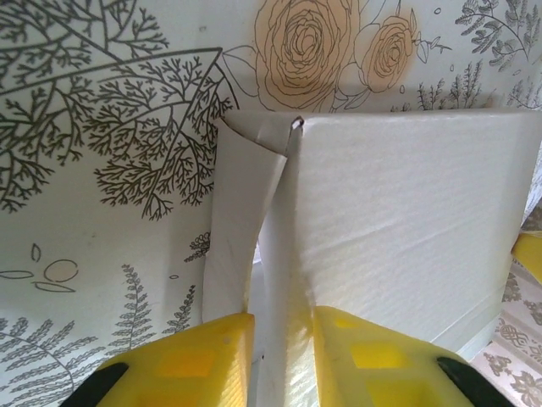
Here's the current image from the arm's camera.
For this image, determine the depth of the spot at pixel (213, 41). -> Roughly 7.8 centimeters from the viewpoint.
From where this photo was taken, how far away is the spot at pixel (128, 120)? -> I'd estimate 7.5 centimeters.
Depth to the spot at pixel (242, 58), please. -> It's 8.5 centimeters away.
